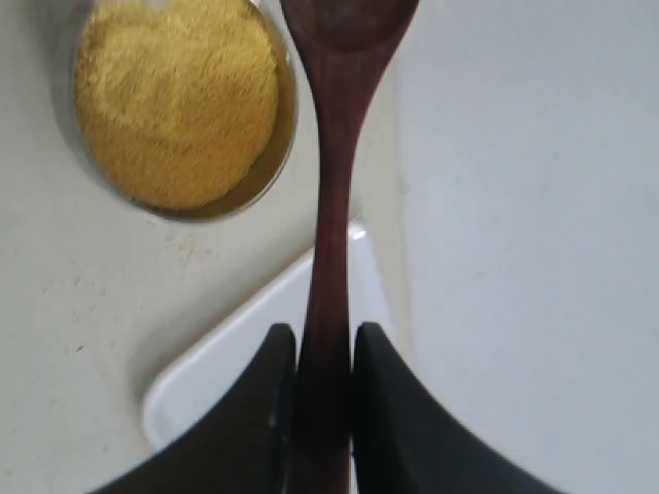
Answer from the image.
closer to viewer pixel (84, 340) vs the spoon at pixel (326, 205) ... The spoon at pixel (326, 205)
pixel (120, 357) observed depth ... 0.327 m
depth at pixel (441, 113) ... 0.484 m
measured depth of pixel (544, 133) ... 0.422 m
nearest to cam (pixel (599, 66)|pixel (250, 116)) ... Pixel (250, 116)
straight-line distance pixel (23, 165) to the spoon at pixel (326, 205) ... 0.226 m
